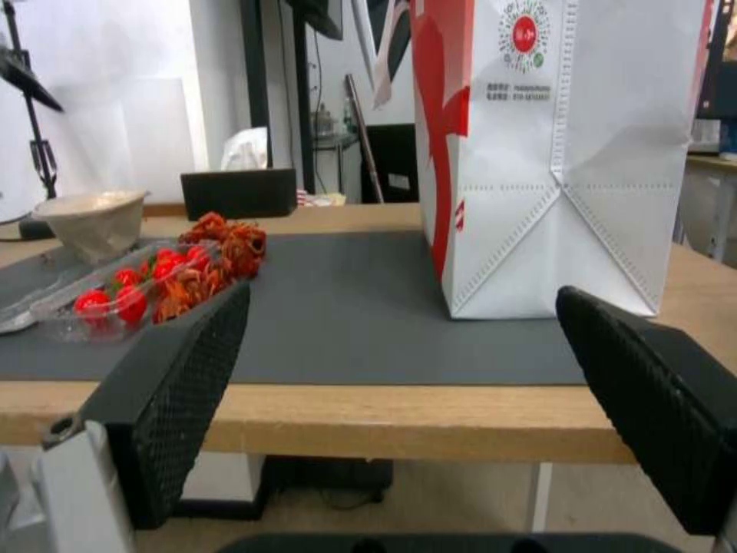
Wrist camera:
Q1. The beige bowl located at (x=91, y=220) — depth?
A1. approximately 53.9 centimeters

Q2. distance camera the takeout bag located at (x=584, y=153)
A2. approximately 32.7 centimeters

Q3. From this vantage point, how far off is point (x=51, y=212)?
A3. approximately 57.4 centimeters

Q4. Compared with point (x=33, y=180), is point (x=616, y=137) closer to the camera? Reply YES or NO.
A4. YES

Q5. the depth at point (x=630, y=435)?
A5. approximately 9.0 centimeters

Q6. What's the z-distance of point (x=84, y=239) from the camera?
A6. approximately 55.6 centimeters

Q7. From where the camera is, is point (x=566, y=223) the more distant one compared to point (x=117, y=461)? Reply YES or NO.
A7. YES

